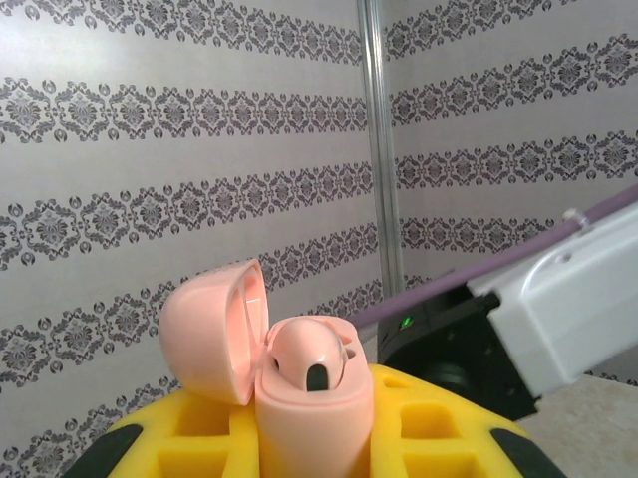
* **the pink earbud width (inches):** 0.5
